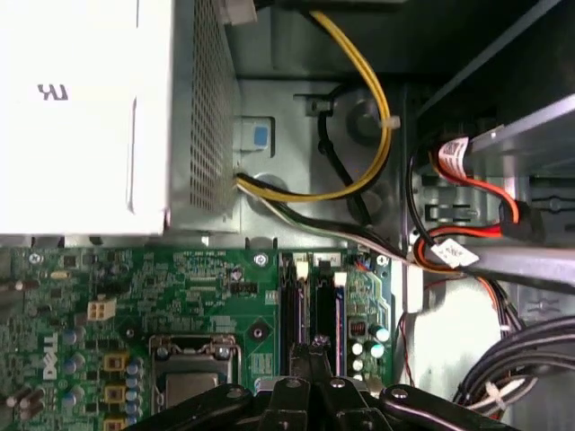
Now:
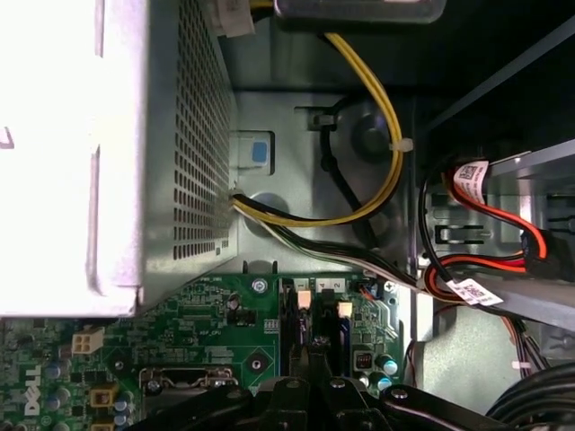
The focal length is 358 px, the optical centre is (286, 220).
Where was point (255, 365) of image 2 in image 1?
[257, 334]
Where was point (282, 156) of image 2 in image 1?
[282, 140]
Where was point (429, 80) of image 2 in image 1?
[418, 68]
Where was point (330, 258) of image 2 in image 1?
[326, 233]
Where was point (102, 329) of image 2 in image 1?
[115, 300]
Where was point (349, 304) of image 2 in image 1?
[344, 275]
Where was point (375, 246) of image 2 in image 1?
[368, 223]
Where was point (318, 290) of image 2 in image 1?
[315, 263]
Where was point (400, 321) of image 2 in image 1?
[392, 295]
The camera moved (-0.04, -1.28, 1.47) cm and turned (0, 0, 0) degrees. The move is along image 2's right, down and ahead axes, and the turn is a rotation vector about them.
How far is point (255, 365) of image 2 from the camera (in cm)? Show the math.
In image 1: (257, 334)
Lens distortion: small
Without the rotation = (257, 334) rotated by (0, 0, 0) degrees = (257, 334)
Shift in y = 334 - 365 = -31 px
Pixels from centre = 334 - 220 = 114 px
Depth = (focal length * move down - pixels from centre * move ahead) / shift = (358 * (-1.28) - 114 * 1.47) / (-31) = (-458.24 - 167.58) / (-31) = -625.82 / (-31) = 20.2 cm
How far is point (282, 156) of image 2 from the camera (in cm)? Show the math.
In image 1: (282, 140)
Lens distortion: small
Without the rotation = (282, 140) rotated by (0, 0, 0) degrees = (282, 140)
Shift in y = 140 - 156 = -16 px
Pixels from centre = 140 - 220 = -80 px
Depth = (focal length * move down - pixels from centre * move ahead) / shift = (358 * (-1.28) - (-80) * 1.47) / (-16) = (-458.24 - (-117.6)) / (-16) = -340.64 / (-16) = 21.3 cm
